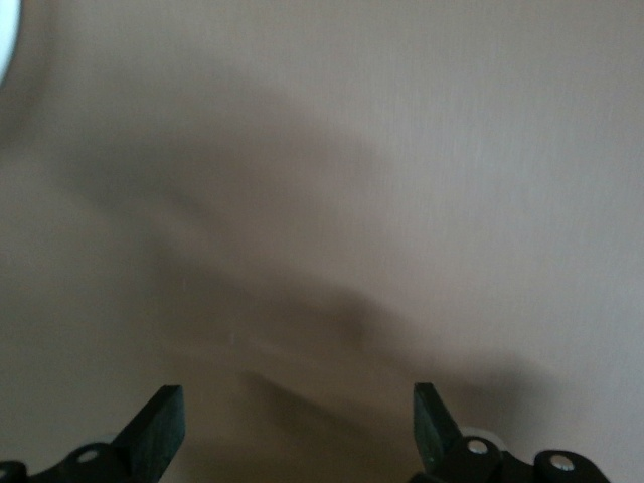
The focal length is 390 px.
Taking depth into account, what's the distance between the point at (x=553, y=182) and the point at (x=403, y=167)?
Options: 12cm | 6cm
6cm
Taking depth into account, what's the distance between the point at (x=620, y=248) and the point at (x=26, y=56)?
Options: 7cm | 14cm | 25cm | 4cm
25cm
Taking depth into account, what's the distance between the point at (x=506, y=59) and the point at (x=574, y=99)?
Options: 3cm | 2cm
3cm
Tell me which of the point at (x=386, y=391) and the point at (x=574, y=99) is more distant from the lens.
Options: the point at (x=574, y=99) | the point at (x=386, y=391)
the point at (x=386, y=391)
